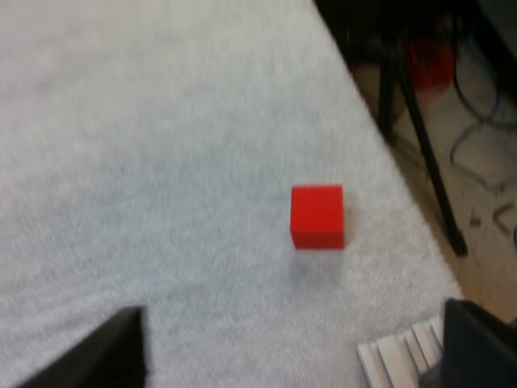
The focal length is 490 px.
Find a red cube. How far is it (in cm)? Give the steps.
Pixel: (317, 215)
Edge pixels: (317, 185), (317, 248)
Apparent span = 248 - 185 = 63 px
Real span ≈ 4.2 cm
Distance = focal length * real span / apparent span = 490 * 4.2 / 63 = 32.7 cm
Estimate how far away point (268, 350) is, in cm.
29.9
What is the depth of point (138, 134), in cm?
38.7
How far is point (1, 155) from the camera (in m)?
0.393
